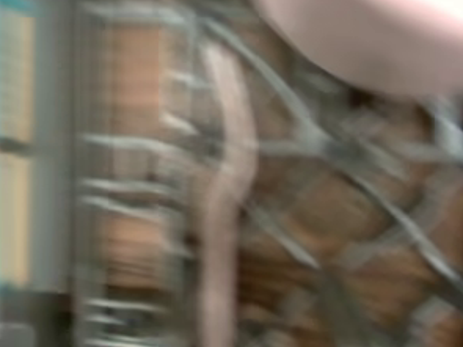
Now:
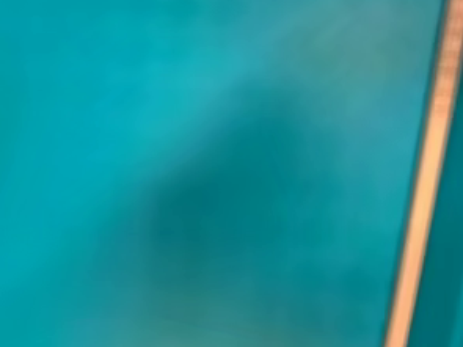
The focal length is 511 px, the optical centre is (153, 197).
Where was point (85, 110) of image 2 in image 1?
out of view
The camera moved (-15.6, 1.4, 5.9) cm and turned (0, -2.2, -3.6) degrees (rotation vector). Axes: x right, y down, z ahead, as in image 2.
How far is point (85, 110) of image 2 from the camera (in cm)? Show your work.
Match in image 1: out of view, so can't triangulate
Depth by eye ~ 21.4 cm
